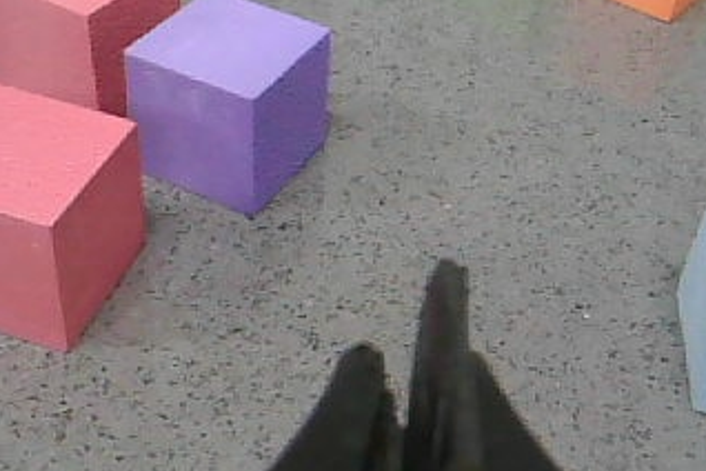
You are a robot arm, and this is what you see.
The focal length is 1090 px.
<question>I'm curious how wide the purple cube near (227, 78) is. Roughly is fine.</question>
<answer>9 centimeters</answer>
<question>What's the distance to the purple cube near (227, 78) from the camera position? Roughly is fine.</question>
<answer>41 centimeters</answer>
